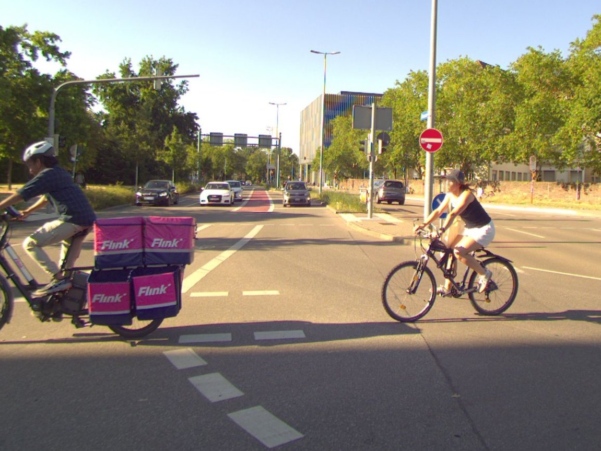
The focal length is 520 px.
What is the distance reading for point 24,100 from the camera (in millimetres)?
33135

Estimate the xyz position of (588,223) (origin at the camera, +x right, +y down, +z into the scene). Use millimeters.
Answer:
(10590, -77, 18940)

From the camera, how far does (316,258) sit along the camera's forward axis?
32.8ft

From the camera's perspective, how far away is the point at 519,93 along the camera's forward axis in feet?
184

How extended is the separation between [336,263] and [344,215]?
12535mm

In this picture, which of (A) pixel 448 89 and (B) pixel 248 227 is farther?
(A) pixel 448 89

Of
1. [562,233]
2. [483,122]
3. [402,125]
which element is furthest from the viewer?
[402,125]

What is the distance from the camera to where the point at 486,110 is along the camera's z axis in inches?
2263

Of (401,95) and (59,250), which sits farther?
(401,95)

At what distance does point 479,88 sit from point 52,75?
50.5m

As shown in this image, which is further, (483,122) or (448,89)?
(448,89)

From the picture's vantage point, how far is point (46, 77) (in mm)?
37959

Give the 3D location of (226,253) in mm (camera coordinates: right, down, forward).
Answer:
(-1517, 537, 10735)

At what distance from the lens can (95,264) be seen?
5120 millimetres

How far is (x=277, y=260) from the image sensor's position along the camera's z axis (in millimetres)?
9874

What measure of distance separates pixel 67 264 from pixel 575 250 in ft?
34.8

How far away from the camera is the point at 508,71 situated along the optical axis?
56675 millimetres

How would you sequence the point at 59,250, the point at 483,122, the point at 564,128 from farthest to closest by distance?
1. the point at 483,122
2. the point at 564,128
3. the point at 59,250

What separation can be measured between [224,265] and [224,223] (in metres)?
8.73

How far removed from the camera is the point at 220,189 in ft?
98.6

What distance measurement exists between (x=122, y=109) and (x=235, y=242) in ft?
224

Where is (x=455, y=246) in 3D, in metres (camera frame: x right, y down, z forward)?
(1.71, 0.22, 5.73)

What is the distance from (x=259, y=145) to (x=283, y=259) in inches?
2401
